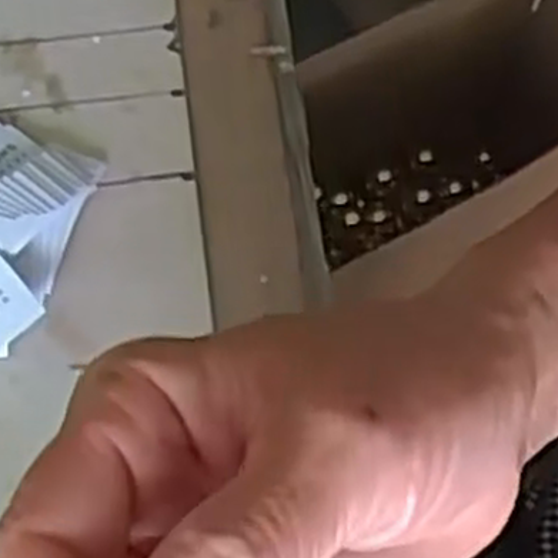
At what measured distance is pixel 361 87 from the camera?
3.114 ft

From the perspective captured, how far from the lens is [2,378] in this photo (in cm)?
32.2

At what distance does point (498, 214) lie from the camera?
0.800m

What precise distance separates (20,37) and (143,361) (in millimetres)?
215

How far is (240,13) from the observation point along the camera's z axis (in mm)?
382

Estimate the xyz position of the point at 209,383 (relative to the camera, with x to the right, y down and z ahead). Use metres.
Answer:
(-0.012, 0.018, 0.196)

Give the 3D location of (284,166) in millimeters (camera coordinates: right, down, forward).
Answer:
(1, -36, 354)

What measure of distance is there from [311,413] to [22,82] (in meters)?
0.225

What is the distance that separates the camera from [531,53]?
99.7 centimetres

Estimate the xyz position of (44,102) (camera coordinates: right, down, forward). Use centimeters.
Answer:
(-7.8, -5.9, 36.6)

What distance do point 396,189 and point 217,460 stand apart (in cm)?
87.3

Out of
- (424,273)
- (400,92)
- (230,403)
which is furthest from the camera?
(400,92)

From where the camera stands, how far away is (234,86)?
1.215ft

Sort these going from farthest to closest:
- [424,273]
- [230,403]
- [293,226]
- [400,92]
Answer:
1. [400,92]
2. [424,273]
3. [293,226]
4. [230,403]

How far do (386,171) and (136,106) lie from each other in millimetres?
702

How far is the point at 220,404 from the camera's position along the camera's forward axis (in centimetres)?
19.5

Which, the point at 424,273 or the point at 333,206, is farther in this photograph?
the point at 333,206

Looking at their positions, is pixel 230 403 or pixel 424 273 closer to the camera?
pixel 230 403

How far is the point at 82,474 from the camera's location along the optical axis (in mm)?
182

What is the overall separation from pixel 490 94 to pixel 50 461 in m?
0.898

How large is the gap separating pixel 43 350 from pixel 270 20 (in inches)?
5.52

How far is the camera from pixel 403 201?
105.3 centimetres
